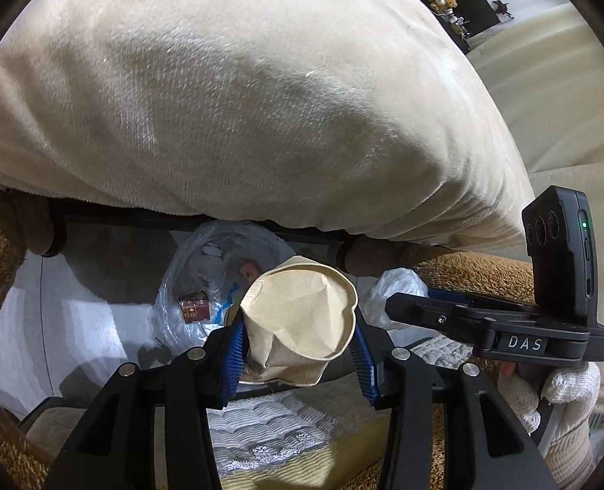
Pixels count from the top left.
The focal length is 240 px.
1. Is it pixel 116,244 or pixel 205,124 that's farther from the camera?
pixel 116,244
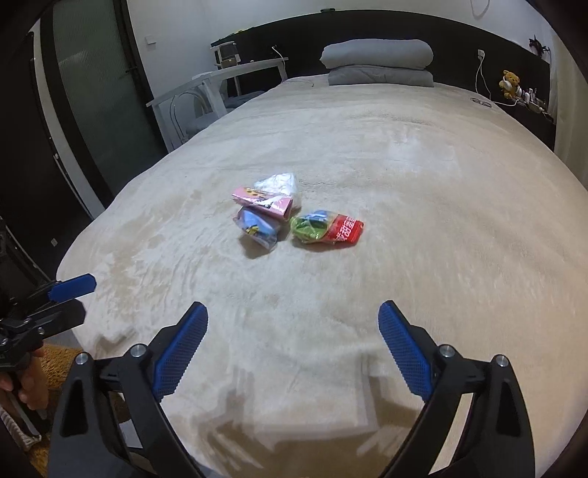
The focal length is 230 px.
2. Is it pixel 428,187 or pixel 408,233 that's farther from the camera?
pixel 428,187
